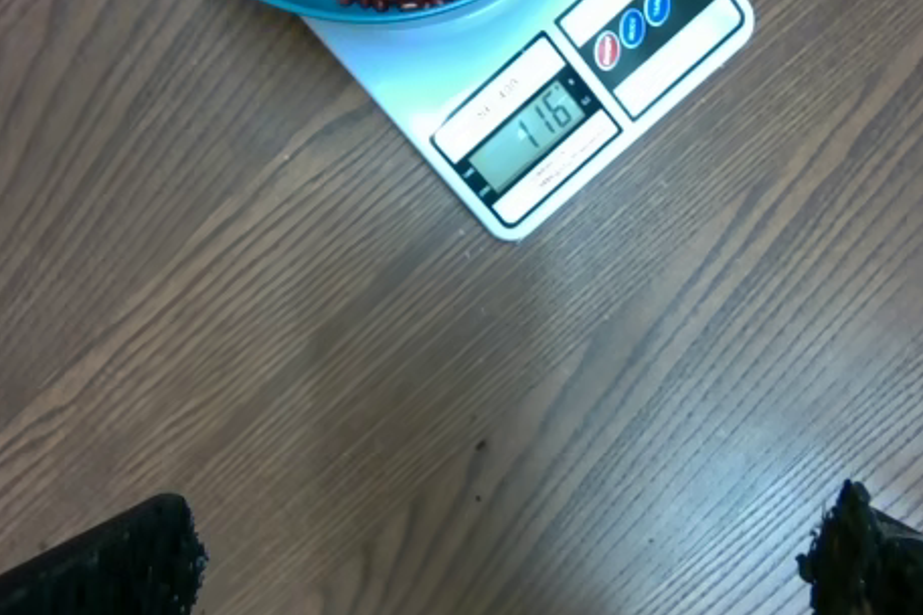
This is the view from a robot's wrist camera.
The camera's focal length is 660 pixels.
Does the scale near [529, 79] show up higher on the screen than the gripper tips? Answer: yes
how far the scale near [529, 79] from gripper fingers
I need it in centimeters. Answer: 23 cm
